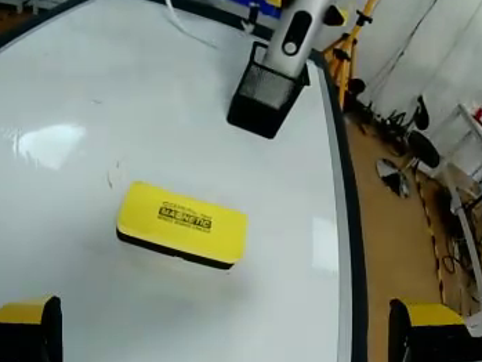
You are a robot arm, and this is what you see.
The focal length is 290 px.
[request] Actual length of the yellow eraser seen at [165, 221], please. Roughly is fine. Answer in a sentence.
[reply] It's 4 inches long.
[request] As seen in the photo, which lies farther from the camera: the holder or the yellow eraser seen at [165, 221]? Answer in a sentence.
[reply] The holder is farther.
